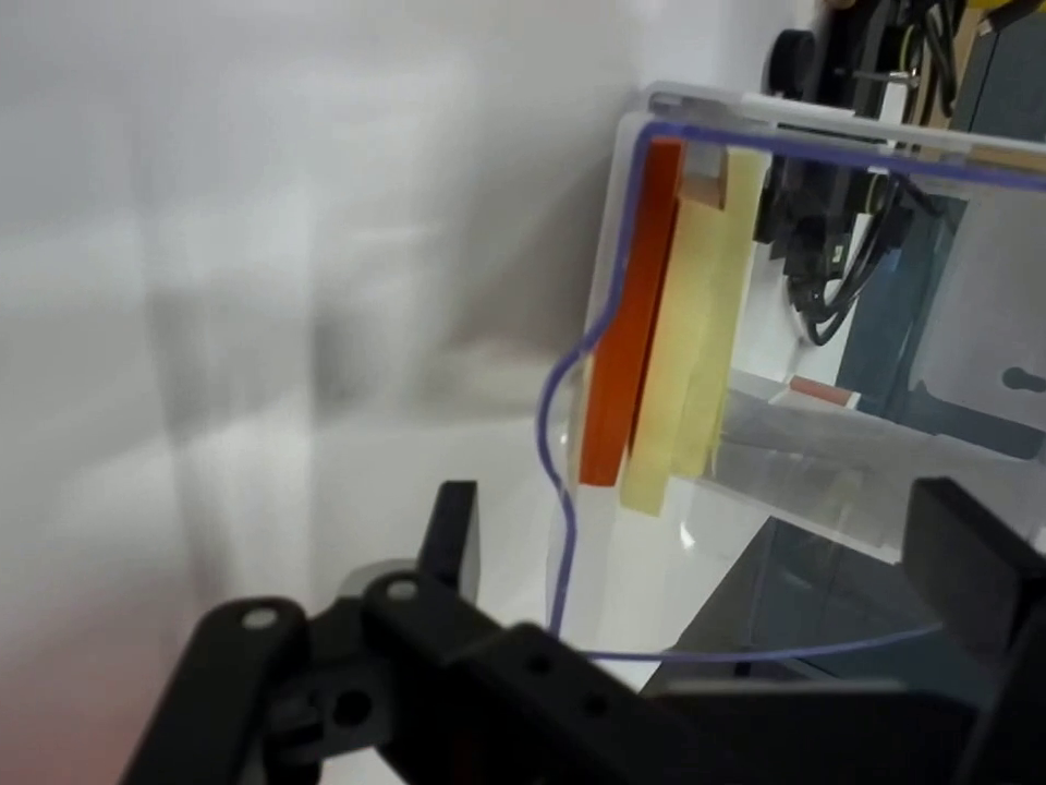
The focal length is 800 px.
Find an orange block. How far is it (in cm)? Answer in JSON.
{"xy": [621, 352], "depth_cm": 18.6}
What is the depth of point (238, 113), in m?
0.13
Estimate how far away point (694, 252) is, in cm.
18.2
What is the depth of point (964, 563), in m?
0.14
